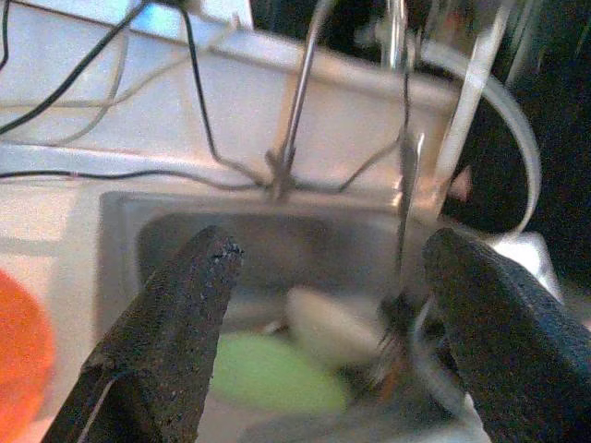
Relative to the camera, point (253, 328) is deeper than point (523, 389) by 50.2 cm.
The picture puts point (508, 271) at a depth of 7.5 cm.
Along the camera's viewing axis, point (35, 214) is 39.4 cm out.
